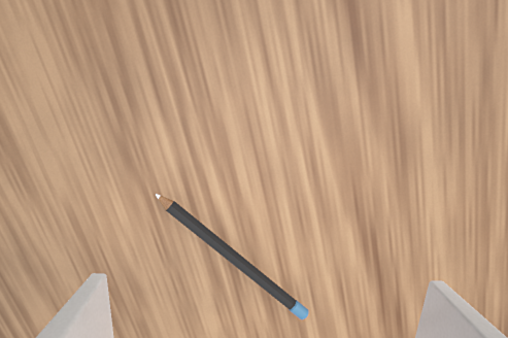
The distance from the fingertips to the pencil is 11 centimetres.
